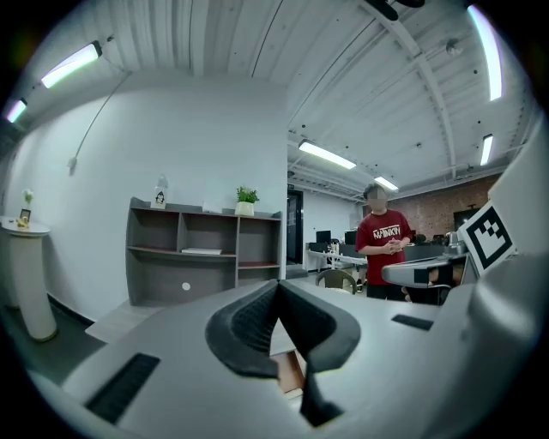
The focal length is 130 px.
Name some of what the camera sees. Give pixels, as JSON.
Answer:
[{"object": "drawer", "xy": [291, 371]}]

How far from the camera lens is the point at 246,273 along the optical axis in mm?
751

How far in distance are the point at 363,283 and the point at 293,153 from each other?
2.954 m

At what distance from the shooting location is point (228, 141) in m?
0.806

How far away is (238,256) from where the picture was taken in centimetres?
74.3

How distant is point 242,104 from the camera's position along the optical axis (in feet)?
2.902

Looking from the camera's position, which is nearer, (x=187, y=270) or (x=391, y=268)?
(x=391, y=268)

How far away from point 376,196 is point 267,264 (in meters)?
1.056

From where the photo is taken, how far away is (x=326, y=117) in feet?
4.938

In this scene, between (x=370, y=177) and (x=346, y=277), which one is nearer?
(x=346, y=277)

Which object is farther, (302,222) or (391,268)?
(302,222)

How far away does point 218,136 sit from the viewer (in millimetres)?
784

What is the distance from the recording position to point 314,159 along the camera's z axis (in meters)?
2.486

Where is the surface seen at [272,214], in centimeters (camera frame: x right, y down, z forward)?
(-1.6, -1.9, 85.6)

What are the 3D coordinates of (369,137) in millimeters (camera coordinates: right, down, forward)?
(1595, -1354, 1692)

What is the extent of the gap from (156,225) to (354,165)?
2.555 meters

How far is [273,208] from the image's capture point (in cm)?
86.7

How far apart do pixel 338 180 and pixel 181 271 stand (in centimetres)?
345.1
